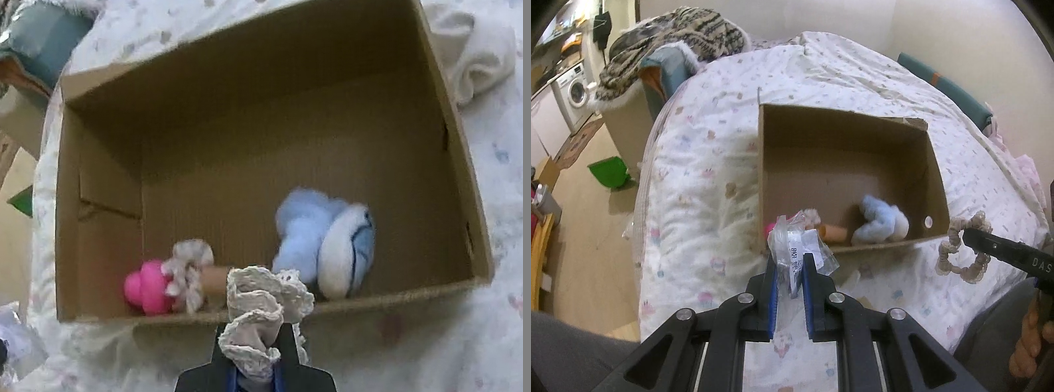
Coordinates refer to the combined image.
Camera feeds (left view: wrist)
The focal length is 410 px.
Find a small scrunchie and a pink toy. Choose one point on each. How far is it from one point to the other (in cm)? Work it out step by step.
Small scrunchie: pixel (189, 269), depth ~ 31.8 cm
Pink toy: pixel (149, 289), depth ~ 31.4 cm
Offset in the image plane ~ 3.6 cm
Depth offset = 31.8 - 31.4 = 0.4 cm
Distance = sqrt(offset in the image plane**2 + depth offset**2) = sqrt(3.6**2 + 0.4**2) = 3.6 cm
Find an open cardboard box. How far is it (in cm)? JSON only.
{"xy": [246, 53], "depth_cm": 27.3}
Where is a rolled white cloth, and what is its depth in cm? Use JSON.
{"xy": [477, 53], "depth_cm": 26.5}
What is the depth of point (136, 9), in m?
0.65
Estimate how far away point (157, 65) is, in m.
0.28
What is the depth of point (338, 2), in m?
0.22
